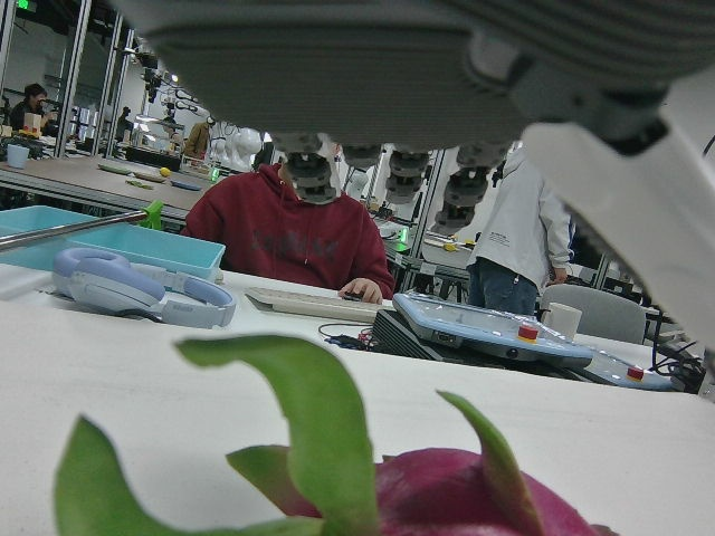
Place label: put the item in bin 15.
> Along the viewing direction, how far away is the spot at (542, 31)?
7 cm or so.
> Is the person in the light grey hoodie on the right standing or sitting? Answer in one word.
Standing
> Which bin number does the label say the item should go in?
Bin 15
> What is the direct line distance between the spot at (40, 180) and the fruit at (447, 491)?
Somewhere around 221 cm.
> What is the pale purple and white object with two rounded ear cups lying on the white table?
A pair of headphones
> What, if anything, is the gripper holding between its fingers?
Nothing
